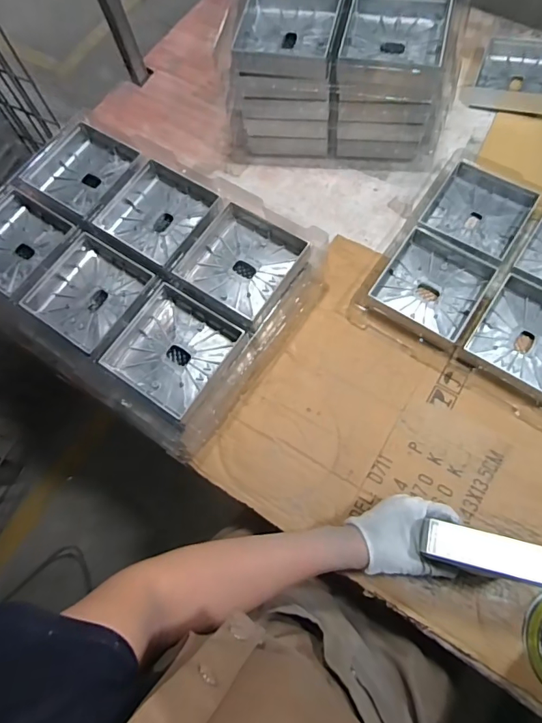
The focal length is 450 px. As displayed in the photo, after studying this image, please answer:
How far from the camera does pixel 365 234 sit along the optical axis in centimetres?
72.9

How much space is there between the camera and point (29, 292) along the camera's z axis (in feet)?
2.02

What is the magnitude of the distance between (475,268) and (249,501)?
1.554 feet

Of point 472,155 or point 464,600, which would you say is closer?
point 464,600

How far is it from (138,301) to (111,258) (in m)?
0.10

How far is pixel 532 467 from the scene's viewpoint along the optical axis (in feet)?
1.92

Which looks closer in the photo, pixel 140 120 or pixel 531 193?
pixel 531 193

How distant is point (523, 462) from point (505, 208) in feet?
1.31

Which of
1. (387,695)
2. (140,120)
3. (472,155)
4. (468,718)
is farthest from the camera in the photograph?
(468,718)

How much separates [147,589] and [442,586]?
1.195ft

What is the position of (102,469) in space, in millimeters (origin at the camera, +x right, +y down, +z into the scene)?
(-508, 327, 1357)

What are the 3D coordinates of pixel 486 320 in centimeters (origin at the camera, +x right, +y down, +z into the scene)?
(30.5, -5.9, 63.7)

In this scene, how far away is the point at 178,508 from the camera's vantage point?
1401 millimetres

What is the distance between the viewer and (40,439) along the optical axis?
4.480 ft

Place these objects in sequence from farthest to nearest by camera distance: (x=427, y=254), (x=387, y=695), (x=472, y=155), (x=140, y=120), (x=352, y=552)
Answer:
(x=140, y=120) > (x=472, y=155) > (x=427, y=254) > (x=387, y=695) > (x=352, y=552)

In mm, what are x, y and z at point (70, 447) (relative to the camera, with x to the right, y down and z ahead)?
(-623, 268, 1393)

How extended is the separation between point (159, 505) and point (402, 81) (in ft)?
4.10

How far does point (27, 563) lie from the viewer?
1.37 metres

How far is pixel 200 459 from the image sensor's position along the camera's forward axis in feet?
2.04

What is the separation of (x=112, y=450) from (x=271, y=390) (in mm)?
881

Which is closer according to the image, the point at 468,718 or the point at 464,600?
the point at 464,600

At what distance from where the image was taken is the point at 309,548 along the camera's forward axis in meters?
0.47

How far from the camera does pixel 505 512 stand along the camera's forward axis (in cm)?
57.3
